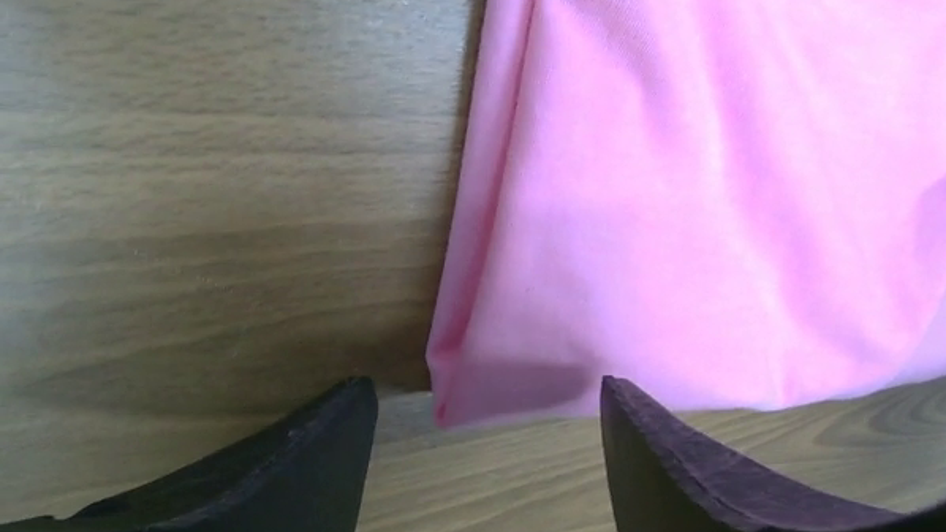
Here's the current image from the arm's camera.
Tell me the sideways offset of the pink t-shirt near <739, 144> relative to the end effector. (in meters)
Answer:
My estimate is 0.065 meters to the right.
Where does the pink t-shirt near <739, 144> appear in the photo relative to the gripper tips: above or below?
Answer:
In the photo, the pink t-shirt near <739, 144> is above the gripper tips.
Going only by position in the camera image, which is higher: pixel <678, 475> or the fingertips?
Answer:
In the camera image, the fingertips appear higher than pixel <678, 475>.
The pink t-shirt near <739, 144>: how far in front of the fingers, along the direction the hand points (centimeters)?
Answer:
Around 5.3 centimeters forward.
